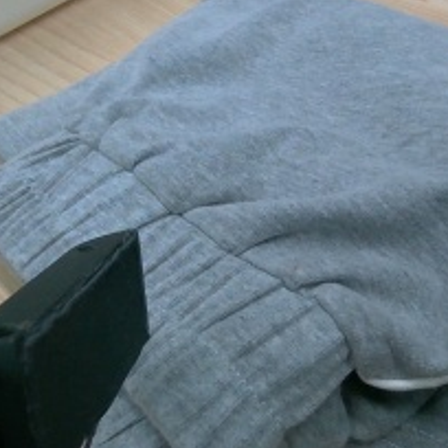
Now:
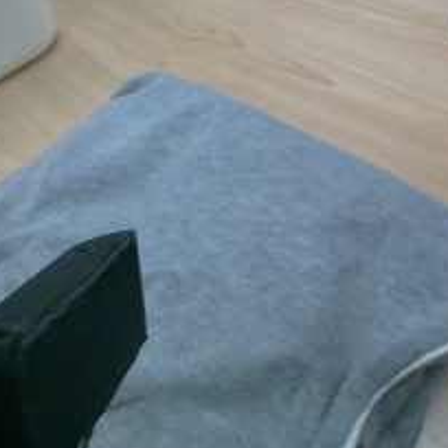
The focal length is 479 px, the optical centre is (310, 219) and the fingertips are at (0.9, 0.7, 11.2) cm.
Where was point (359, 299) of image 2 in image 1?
out of view
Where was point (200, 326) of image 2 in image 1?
[347, 170]
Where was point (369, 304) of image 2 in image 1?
out of view
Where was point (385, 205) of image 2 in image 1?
out of view
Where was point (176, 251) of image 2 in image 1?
[296, 122]
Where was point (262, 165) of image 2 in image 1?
[386, 39]
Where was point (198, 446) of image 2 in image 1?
[366, 272]
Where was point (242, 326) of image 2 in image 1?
[394, 169]
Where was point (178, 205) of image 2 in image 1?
[291, 85]
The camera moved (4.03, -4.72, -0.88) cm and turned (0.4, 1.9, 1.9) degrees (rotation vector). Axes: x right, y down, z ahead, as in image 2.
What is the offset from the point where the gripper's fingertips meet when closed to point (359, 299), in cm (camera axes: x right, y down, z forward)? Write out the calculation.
In image 1: out of view, so can't triangulate
Depth ≈ 15.6 cm
Right of the camera = (x − centre x) × depth / focal length = (359 − 310) × 15.6 / 479 = 1.6 cm
Down from the camera = (y − centre y) × depth / focal length = (299 − 219) × 15.6 / 479 = 2.6 cm
Offset = (right, down, depth) − fingertips = (1.6, 2.6, 15.6) − (0.9, 0.7, 11.2) = (0.7, 1.9, 4.4) cm
Would closing now pinch that exact spot? no
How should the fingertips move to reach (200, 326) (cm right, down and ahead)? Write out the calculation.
In image 1: (347, 170)
Lens distortion: small
Corrected for the turn = (347, 170) rotated by (-0.4, -1.9, -1.9) degrees = (329, 173)
Parallax in y = 173 − 326 = -153 px
Pixels from centre = 173 − 219 = -46 px
Depth = (focal length × move down − pixels from centre × move ahead) / parallax = (479 × (-4.72) − (-46) × (-0.88)) / (-153) = (-2260.88 − 40.48) / (-153) = -2301.36 / (-153) = 15.0 cm
Right of the camera = (x − centre x) × depth / focal length = (200 − 310) × 15.0 / 479 = -3.4 cm
Down from the camera = (y − centre y) × depth / focal length = (326 − 219) × 15.0 / 479 = 3.4 cm
Offset = (right, down, depth) − fingertips = (-3.4, 3.4, 15.0) − (0.9, 0.7, 11.2) = (-4.3, 2.7, 3.8) cm
Would closing now pinch that exact spot? no
